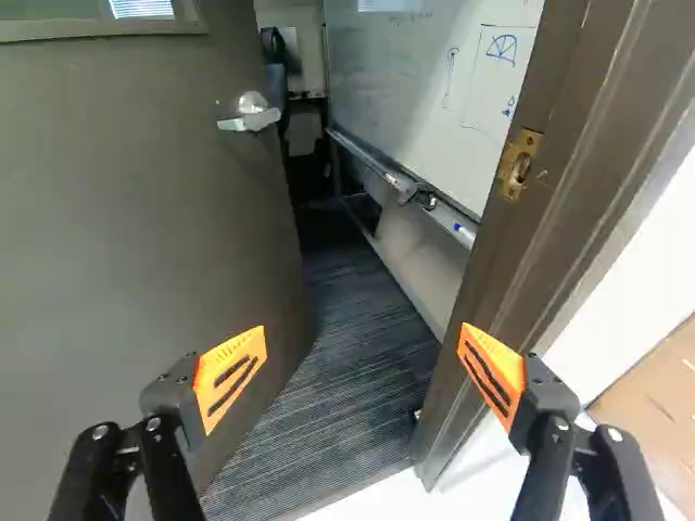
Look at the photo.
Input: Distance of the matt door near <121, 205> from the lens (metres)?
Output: 0.439 metres.
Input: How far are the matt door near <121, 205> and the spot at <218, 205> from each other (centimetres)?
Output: 18.8 centimetres.
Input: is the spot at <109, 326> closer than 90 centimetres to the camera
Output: Yes.
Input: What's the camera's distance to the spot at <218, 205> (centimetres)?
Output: 60.4 centimetres.
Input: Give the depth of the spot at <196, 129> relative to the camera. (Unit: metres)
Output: 0.510 metres.
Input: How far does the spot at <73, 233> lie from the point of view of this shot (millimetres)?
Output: 395 millimetres.
